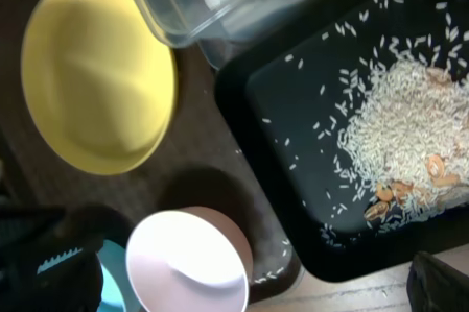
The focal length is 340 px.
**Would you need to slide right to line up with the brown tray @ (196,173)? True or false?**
false

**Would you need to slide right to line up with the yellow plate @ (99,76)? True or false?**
false

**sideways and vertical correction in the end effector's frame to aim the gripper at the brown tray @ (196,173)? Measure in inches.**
2.1 in to the left, 3.1 in down

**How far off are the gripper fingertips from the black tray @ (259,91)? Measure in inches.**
8.4 in

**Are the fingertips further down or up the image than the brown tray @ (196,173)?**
down

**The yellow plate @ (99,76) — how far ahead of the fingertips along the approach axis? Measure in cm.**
27.1 cm

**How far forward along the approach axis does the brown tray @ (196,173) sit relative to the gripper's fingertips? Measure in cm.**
21.6 cm

